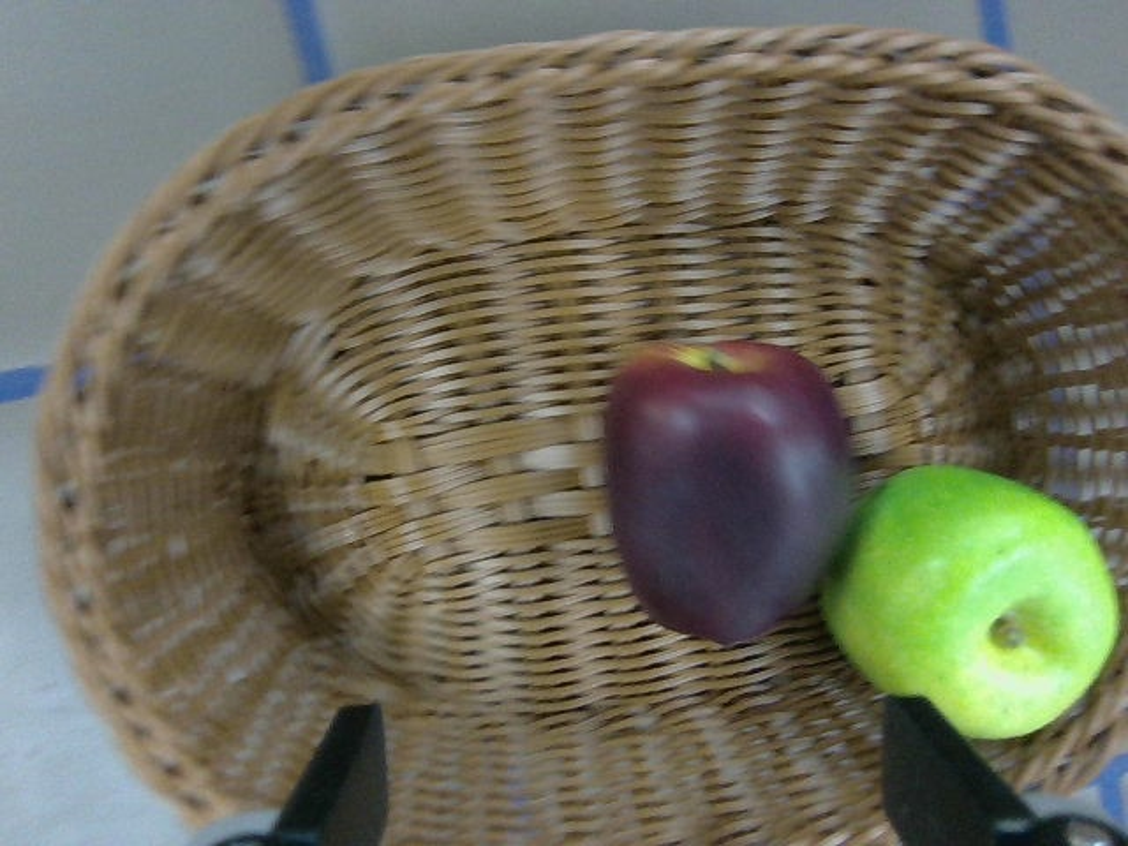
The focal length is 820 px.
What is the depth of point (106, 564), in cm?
20.7
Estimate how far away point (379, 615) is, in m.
0.274
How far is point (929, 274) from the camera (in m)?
0.283
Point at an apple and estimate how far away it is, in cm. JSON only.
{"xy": [758, 467], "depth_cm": 22.7}
